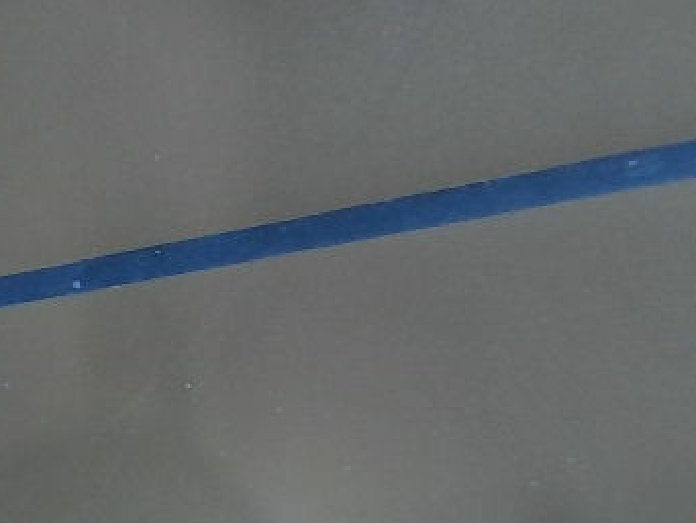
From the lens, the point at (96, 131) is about 11.5in away.
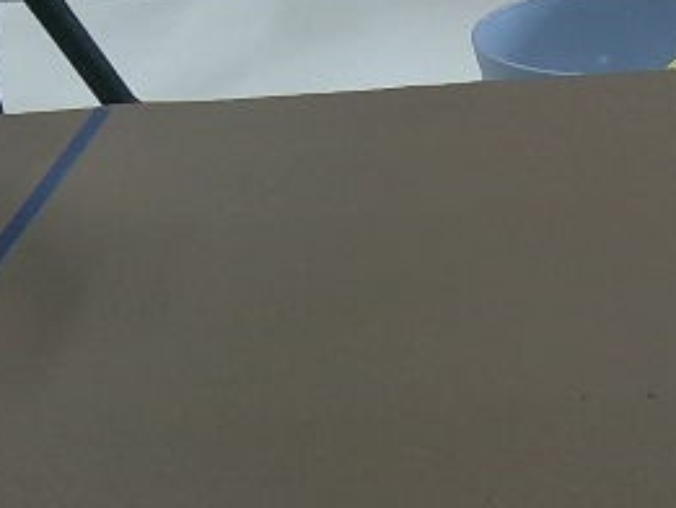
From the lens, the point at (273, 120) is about 25.4in away.
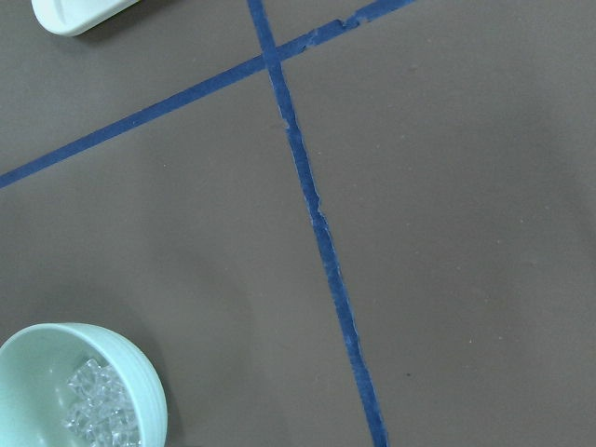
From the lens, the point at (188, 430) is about 12.1in away.
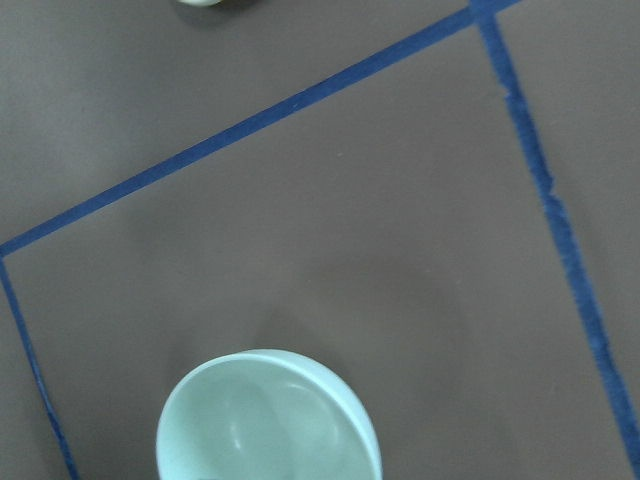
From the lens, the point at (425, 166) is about 10.3in away.
